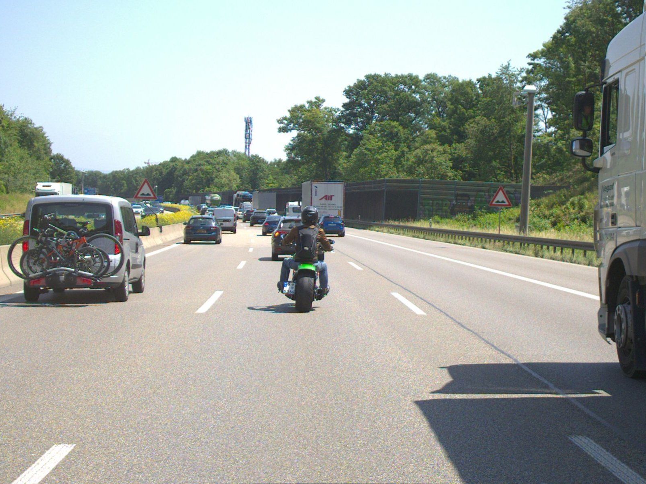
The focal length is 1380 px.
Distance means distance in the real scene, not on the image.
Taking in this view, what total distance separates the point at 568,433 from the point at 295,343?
6.89m

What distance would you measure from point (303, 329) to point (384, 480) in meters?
10.3

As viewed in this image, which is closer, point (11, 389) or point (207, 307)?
point (11, 389)

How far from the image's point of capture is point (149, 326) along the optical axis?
1870 centimetres

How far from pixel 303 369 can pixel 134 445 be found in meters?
4.69

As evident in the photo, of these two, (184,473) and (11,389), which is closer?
(184,473)

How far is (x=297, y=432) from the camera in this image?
9609 mm

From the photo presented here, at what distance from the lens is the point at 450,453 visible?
8.96 m

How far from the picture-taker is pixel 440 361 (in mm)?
14484

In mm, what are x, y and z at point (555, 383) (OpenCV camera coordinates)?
(2117, 1282, 12614)

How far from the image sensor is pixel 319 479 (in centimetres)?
797

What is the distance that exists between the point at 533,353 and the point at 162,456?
762 centimetres

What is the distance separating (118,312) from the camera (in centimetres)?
2122

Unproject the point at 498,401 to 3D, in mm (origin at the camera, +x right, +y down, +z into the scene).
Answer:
(1451, 1312, 11430)

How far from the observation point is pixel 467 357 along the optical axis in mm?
14949

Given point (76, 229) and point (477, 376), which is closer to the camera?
point (477, 376)

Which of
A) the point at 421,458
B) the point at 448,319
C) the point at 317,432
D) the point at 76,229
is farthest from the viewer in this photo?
the point at 76,229

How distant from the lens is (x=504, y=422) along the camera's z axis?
10296 mm

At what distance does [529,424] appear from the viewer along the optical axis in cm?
1027

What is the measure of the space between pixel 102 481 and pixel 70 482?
0.19 m

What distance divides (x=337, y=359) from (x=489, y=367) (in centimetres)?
166

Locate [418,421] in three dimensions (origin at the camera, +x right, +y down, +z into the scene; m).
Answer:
(0.72, 1.35, 10.44)

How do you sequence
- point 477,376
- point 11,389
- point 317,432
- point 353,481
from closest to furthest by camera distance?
point 353,481 < point 317,432 < point 11,389 < point 477,376
